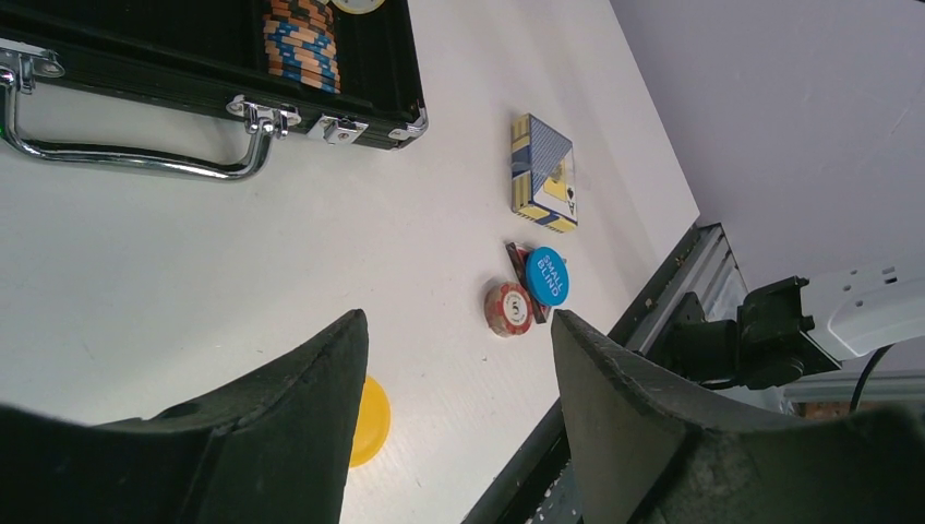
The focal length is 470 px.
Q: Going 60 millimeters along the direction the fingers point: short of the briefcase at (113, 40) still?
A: yes
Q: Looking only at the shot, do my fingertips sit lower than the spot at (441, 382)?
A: No.
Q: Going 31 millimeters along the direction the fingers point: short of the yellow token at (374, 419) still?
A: no
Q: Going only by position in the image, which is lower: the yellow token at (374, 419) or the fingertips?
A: The yellow token at (374, 419) is lower in the image.
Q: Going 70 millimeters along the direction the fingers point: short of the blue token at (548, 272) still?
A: yes
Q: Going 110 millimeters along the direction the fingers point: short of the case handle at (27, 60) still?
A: no
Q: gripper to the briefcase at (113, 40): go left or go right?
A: Left for the briefcase at (113, 40).
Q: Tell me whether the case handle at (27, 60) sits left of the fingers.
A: yes
